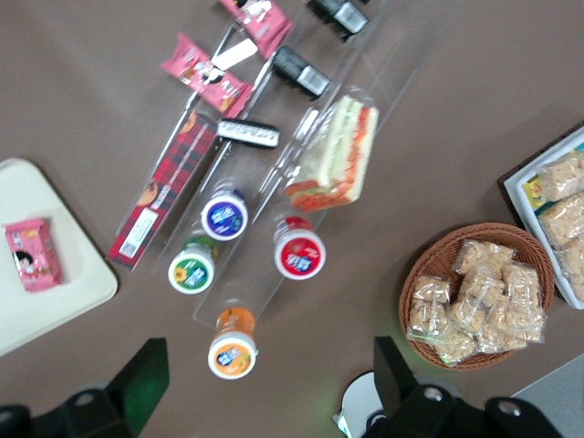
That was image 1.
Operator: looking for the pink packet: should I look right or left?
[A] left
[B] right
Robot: A
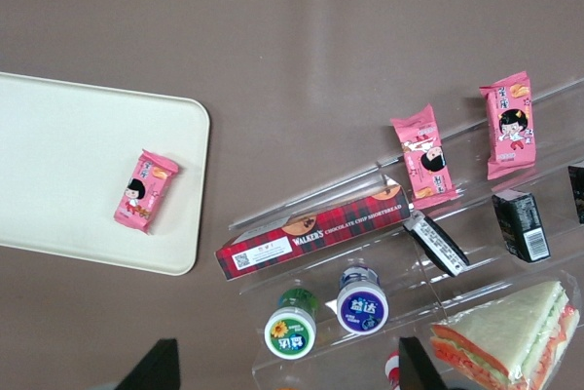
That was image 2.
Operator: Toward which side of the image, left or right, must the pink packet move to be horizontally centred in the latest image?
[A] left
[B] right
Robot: A
